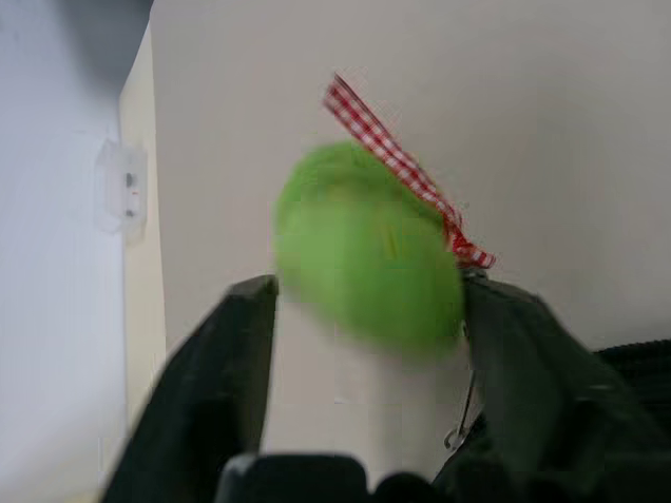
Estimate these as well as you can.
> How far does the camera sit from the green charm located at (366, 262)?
0.091 metres
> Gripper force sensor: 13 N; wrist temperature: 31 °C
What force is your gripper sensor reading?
My gripper force sensor reads 13 N.
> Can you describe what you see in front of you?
A blurry, rounded green object with a red and white checked ribbon is in the middle of the view, over a plain pale surface. My dark gripper fingers reach up from the bottom on either side of it. A small clear plastic piece is at the left, and something black with a ridged edge is at the lower right.
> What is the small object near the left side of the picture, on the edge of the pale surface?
It looks like a small piece of clear plastic with a couple of dark dots on it.
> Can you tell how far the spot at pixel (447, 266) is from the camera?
0.096 metres
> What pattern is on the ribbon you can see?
The ribbon has a red and white checked gingham pattern.
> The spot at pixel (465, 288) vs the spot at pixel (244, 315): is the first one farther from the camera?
Yes
